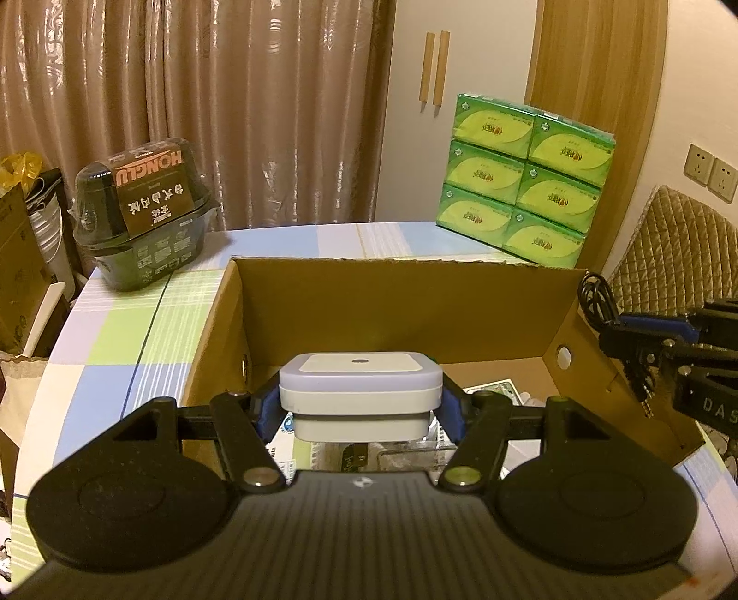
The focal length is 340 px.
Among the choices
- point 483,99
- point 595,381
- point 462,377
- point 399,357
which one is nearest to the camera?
point 399,357

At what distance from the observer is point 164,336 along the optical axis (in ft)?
1.104

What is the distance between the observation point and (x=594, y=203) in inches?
16.63

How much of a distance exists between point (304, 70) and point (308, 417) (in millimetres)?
1270

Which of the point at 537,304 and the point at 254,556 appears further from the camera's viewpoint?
the point at 537,304

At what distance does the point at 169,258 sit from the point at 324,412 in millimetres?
392

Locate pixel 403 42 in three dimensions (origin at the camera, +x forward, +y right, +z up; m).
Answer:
(0.909, 0.132, 0.829)

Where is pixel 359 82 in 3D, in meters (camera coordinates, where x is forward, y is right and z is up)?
(1.106, -0.016, 0.780)

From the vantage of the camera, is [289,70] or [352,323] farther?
[289,70]

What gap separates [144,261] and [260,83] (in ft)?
3.260

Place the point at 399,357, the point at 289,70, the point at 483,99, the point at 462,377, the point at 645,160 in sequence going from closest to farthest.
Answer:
1. the point at 399,357
2. the point at 462,377
3. the point at 483,99
4. the point at 645,160
5. the point at 289,70

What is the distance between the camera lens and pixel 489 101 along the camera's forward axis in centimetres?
44.1

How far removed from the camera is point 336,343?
308 millimetres

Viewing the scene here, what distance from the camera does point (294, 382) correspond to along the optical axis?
0.112 metres

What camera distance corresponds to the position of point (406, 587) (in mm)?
34

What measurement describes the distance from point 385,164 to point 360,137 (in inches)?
6.11

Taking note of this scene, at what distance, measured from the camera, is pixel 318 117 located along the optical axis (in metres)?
1.167

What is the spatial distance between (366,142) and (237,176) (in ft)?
1.729

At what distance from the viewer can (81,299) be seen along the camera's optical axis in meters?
0.357

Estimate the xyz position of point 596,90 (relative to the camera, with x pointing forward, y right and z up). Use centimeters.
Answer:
(50.4, 49.0, 42.8)

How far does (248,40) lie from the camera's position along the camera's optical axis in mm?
935

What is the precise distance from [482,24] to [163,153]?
2.261 ft

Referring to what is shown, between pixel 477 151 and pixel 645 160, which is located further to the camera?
pixel 645 160
